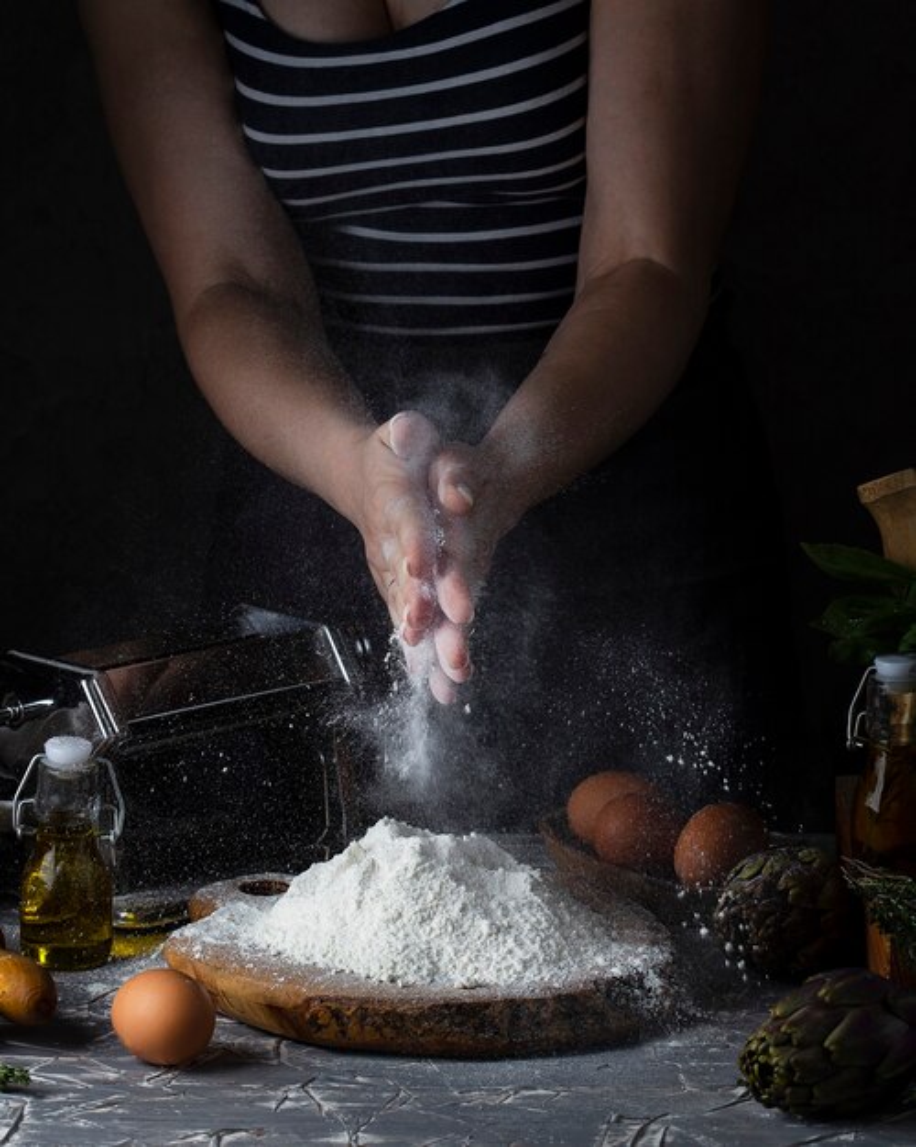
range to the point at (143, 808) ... 1.76 m
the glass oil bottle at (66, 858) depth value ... 1.60 m
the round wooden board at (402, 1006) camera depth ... 1.45 m
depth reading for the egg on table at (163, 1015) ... 1.42 m
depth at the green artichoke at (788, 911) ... 1.55 m
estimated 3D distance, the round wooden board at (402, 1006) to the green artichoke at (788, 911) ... 0.23 m
